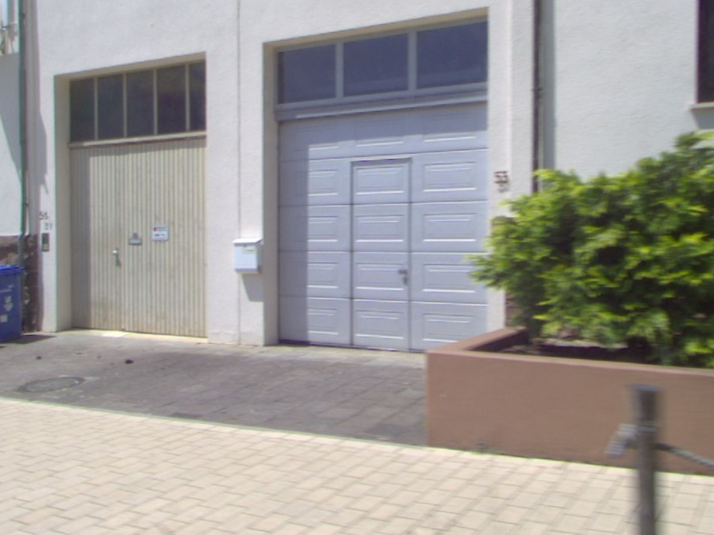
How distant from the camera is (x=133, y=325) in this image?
1145 centimetres

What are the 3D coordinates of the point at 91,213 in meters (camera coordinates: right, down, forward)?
(-4.02, -0.79, 11.88)

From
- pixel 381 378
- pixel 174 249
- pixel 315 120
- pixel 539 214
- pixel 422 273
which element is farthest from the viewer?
pixel 174 249

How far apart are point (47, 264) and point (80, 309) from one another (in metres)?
0.83

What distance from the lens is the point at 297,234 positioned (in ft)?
32.8

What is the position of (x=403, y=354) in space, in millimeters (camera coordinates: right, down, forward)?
(531, 965, 9122)

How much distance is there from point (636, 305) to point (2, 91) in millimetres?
10589

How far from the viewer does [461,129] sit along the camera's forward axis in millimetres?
8840

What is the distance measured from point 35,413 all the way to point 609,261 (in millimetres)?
5032

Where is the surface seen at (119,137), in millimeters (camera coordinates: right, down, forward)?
(-4045, -2134, 13394)

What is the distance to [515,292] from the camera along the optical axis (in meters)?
6.01

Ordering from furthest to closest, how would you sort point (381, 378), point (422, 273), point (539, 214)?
1. point (422, 273)
2. point (381, 378)
3. point (539, 214)

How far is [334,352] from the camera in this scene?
9.37m

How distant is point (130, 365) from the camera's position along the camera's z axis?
29.8 feet

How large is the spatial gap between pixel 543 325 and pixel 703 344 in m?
1.50

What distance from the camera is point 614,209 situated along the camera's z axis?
18.1 feet

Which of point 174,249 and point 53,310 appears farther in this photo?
point 53,310

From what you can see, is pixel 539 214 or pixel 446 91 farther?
pixel 446 91

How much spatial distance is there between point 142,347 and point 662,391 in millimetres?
7238

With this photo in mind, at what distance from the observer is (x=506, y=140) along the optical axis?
828cm

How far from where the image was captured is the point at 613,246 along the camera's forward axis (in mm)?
5294

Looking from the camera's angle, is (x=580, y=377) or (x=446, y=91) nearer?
(x=580, y=377)

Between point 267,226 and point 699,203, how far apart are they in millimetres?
5612
